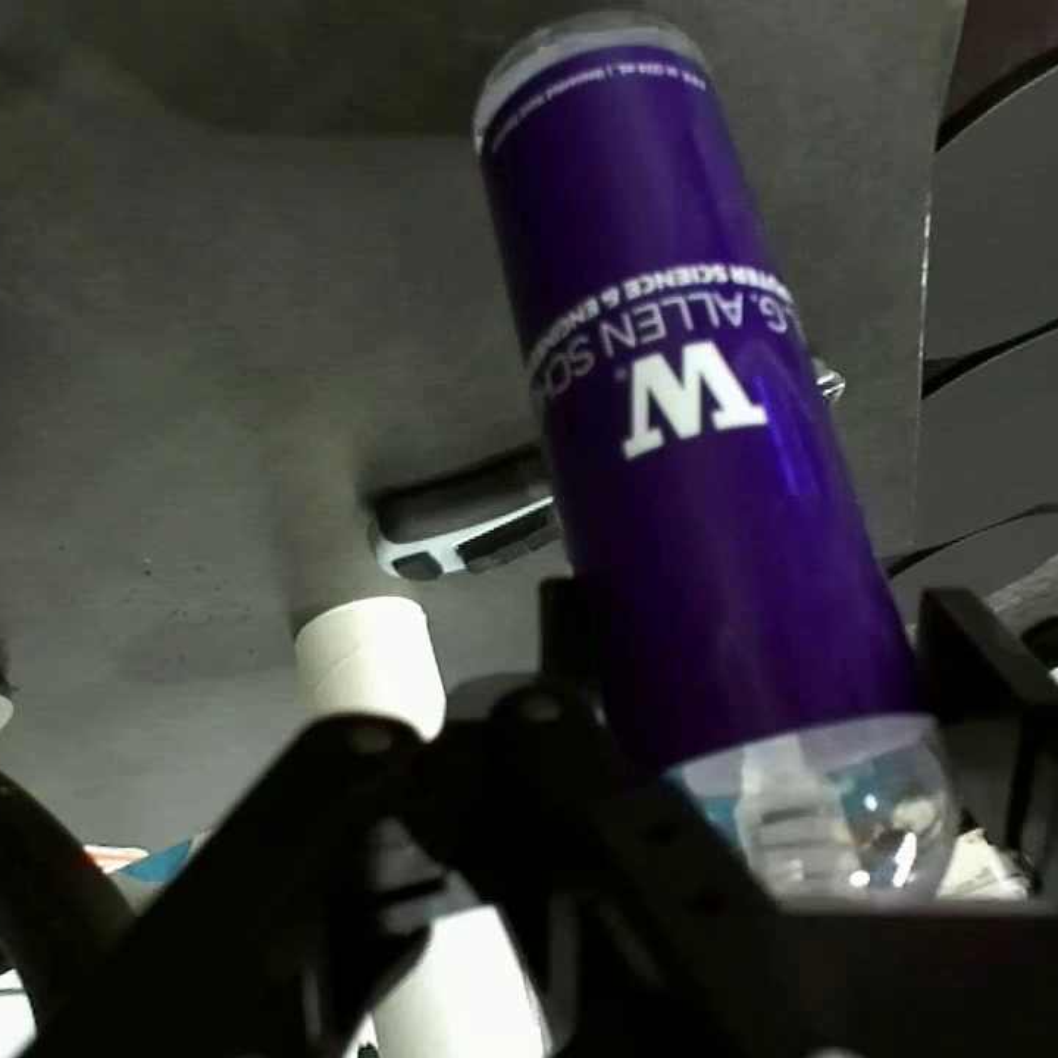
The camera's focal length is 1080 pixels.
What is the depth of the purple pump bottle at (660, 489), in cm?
16.4
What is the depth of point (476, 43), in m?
0.212
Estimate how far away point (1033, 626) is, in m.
5.243
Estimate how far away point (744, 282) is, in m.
0.165
